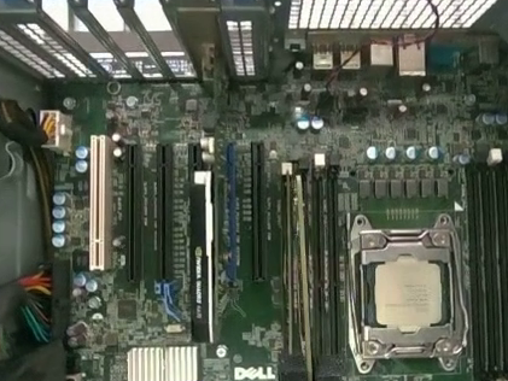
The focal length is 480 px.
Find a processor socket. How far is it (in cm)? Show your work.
Pixel: (408, 312)
Endpoints: (408, 229), (408, 357)
Apparent size = 357 - 229 = 128 px
Actual size ≈ 8.3 cm
Depth = focal length × actual size / apparent size = 480 × 8.3 / 128 = 31.1 cm
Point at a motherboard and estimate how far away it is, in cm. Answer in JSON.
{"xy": [322, 226], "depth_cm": 31.7}
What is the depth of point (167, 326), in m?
0.310
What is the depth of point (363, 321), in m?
0.309
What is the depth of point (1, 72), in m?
0.268
